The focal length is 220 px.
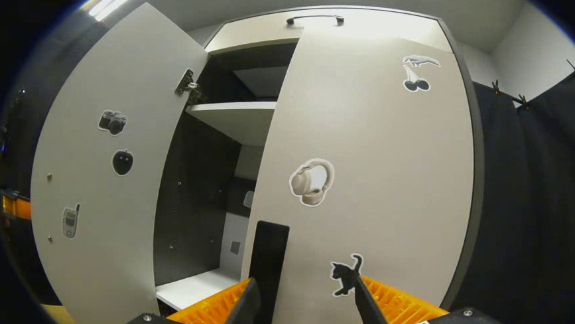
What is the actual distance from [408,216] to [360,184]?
0.206ft

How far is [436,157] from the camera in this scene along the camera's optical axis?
0.188 meters

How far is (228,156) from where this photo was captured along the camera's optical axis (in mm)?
587

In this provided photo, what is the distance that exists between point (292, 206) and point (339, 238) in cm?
6.2

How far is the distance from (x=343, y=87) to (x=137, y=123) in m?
0.332

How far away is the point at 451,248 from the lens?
0.508 ft

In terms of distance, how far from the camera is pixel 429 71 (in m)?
0.217

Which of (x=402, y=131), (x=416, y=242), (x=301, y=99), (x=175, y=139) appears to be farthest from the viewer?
(x=175, y=139)

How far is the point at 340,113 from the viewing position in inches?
9.20

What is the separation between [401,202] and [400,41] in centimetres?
27.8

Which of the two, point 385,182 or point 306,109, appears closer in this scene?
point 385,182

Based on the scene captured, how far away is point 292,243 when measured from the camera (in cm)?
20.7

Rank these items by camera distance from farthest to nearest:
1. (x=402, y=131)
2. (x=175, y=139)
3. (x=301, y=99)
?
(x=175, y=139)
(x=301, y=99)
(x=402, y=131)

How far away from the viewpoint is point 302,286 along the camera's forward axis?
18.9 centimetres

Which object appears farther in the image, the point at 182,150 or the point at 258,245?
the point at 182,150

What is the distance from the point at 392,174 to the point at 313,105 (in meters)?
0.129

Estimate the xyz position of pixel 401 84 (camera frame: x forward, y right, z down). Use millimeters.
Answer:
(222, 139, -115)

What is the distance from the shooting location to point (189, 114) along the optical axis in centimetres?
41.8

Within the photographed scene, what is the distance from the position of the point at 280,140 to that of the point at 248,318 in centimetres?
20.5

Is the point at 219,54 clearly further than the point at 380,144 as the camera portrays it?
Yes

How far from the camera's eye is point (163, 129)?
35.1 centimetres

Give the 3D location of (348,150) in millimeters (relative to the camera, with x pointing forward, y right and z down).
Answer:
(218, 65, -15)

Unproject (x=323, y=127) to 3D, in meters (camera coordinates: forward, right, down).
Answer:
(0.235, 0.040, -0.045)
